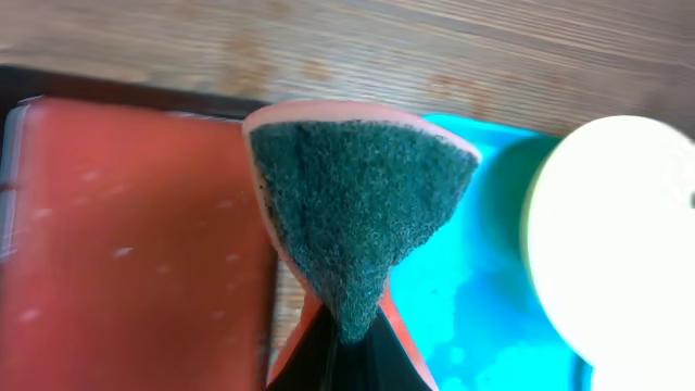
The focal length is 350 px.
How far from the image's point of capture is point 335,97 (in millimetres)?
281

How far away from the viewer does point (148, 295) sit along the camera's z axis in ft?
0.811

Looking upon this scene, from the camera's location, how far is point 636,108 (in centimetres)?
34.5

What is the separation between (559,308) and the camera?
0.827 feet

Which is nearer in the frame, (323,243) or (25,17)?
(323,243)

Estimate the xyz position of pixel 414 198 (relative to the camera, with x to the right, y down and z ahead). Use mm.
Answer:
(15, 0, 81)

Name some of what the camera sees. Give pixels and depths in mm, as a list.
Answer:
- sponge (358, 206): 77 mm

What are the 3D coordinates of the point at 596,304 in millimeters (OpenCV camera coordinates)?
(190, 83, 268)

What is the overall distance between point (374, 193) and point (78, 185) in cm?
24.7

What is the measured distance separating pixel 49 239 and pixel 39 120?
0.261ft

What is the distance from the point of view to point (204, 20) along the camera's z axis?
261 millimetres

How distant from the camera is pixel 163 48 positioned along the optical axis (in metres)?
0.255

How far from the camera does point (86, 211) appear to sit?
238mm

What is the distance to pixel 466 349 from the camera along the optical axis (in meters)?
0.298

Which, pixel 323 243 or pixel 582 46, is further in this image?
pixel 582 46

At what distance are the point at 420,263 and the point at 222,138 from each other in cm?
18.4

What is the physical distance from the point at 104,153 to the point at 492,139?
29.6cm

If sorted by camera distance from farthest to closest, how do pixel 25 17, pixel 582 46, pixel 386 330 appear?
pixel 582 46 → pixel 25 17 → pixel 386 330
